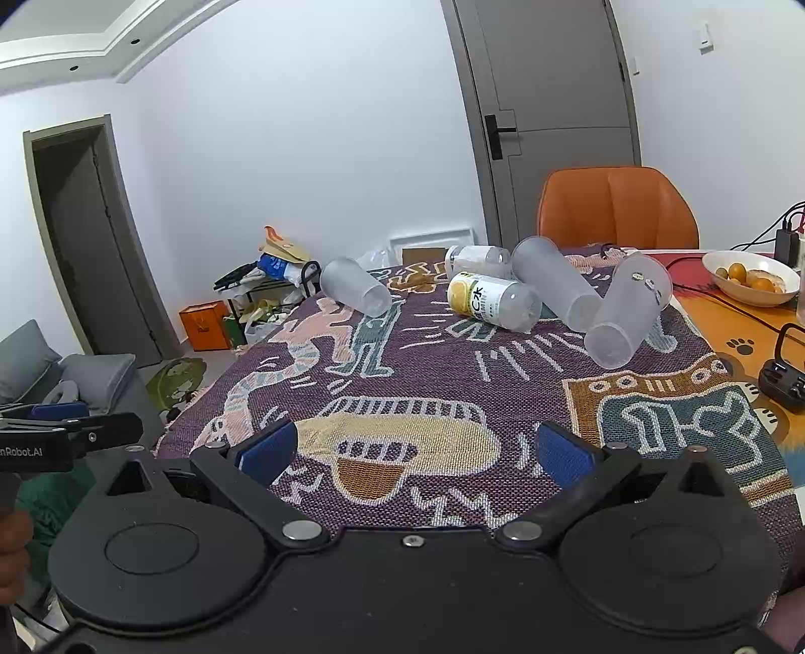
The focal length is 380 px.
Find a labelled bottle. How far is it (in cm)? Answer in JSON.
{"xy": [509, 305], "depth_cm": 44.5}
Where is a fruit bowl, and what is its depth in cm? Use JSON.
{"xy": [725, 257], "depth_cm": 48.5}
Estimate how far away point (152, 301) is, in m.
2.38
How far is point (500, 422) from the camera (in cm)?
33.2
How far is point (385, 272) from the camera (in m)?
0.81
